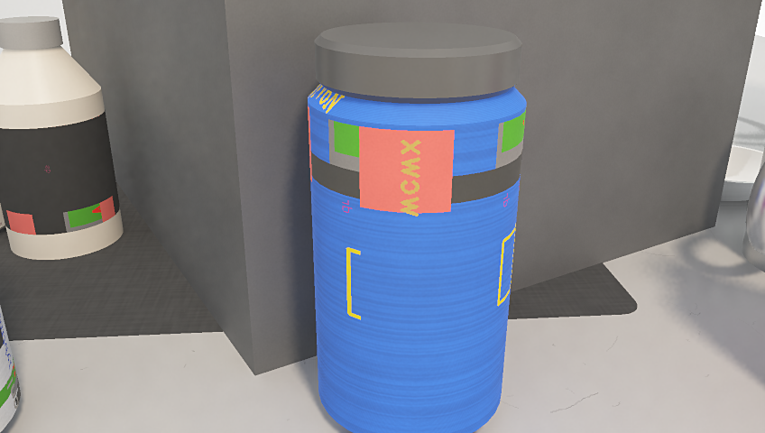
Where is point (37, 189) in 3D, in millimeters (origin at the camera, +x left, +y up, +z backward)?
(181, 14, -357)

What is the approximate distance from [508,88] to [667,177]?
21.5cm

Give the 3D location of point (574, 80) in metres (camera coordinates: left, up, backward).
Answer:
(-0.089, 0.063, -0.315)

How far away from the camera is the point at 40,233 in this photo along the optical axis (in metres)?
0.37

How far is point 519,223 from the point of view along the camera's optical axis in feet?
1.07

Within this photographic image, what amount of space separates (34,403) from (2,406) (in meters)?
0.02

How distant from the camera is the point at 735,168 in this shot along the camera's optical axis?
1.630 ft

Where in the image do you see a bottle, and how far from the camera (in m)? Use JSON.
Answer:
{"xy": [52, 147], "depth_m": 0.351}

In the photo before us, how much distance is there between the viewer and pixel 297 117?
0.25 meters

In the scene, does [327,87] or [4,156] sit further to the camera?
[4,156]

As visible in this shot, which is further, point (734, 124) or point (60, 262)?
point (734, 124)

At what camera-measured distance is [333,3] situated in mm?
240

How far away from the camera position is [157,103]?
33.1 centimetres

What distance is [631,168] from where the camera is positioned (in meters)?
0.36

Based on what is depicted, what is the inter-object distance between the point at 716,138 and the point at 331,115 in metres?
0.28

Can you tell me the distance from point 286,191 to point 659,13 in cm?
20.6

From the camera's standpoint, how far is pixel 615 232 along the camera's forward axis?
37.0 cm

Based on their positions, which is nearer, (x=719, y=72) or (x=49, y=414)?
(x=49, y=414)
